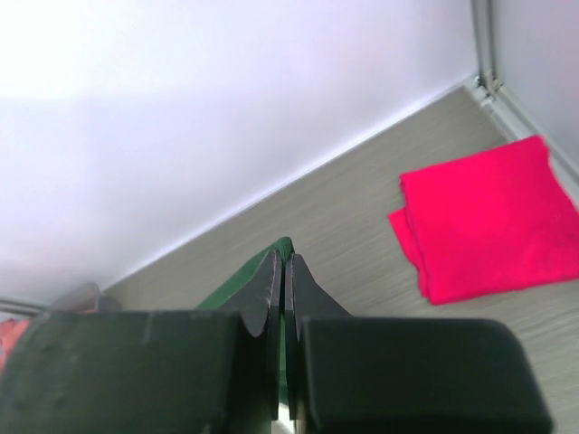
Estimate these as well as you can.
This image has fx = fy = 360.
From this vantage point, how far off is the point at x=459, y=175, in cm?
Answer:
53.5
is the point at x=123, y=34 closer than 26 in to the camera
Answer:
yes
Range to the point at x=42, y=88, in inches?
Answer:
19.1
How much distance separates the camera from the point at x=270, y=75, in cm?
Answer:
54.8
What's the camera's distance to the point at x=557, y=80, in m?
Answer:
0.456
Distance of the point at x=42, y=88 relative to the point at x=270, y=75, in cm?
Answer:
32.0
